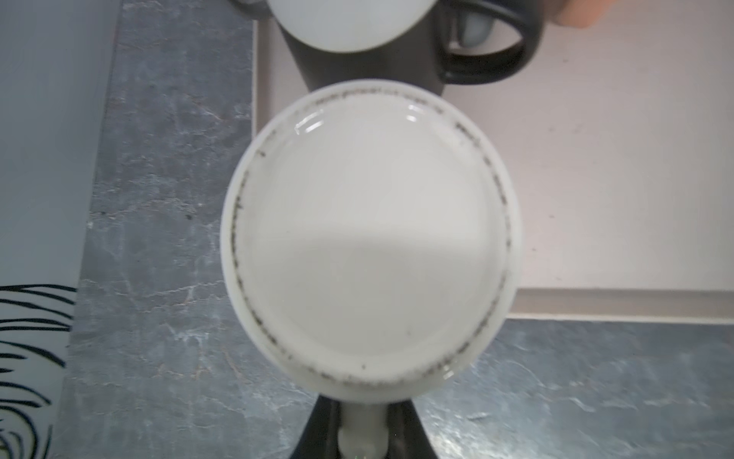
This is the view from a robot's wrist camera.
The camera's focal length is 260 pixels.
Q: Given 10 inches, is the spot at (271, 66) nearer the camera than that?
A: Yes
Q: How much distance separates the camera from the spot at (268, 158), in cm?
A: 6.9 centimetres
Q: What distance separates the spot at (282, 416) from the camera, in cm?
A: 17.0 centimetres
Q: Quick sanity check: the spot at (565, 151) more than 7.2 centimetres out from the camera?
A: Yes
